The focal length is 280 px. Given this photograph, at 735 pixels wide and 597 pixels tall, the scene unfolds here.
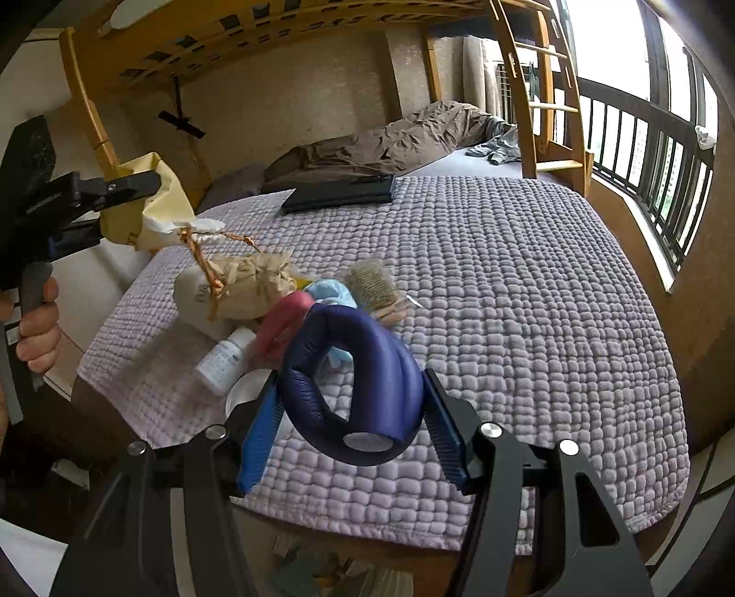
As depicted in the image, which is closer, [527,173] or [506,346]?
[506,346]

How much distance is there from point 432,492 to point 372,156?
5.503 ft

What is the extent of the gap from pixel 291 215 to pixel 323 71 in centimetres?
209.8

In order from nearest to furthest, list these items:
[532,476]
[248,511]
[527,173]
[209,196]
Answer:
[532,476]
[248,511]
[527,173]
[209,196]

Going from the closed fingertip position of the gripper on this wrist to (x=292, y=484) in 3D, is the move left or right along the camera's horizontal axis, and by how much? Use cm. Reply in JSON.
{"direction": "left", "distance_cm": 3.9}

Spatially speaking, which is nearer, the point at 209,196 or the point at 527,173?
the point at 527,173

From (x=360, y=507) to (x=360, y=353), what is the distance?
0.092m

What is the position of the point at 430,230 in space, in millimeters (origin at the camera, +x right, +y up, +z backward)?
(78, 83, -283)

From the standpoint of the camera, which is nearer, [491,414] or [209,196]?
[491,414]

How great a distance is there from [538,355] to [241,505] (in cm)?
22.0

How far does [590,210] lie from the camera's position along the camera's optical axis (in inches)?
10.11

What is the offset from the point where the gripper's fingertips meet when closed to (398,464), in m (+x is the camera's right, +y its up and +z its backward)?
(0.022, -0.051, -0.013)

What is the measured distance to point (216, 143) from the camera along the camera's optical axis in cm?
176.7

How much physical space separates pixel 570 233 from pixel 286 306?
0.296m

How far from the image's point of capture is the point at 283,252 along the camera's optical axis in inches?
8.66

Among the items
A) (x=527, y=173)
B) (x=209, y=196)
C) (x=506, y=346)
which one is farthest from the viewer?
(x=209, y=196)

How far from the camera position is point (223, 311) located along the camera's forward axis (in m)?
0.216

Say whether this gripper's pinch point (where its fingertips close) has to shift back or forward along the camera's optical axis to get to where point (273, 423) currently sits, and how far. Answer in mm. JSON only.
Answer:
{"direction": "back", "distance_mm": 31}

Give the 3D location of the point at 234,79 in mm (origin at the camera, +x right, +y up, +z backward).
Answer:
(-910, 1715, -1445)

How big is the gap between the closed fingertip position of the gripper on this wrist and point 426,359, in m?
0.073

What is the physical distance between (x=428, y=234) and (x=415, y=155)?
4.574 ft

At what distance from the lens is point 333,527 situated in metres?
0.122

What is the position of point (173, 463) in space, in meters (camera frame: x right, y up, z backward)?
(-0.055, -0.047, -0.063)

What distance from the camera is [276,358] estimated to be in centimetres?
20.5

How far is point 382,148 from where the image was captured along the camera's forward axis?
151.1cm

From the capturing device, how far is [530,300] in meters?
0.197

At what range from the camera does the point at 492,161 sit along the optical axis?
127.6cm
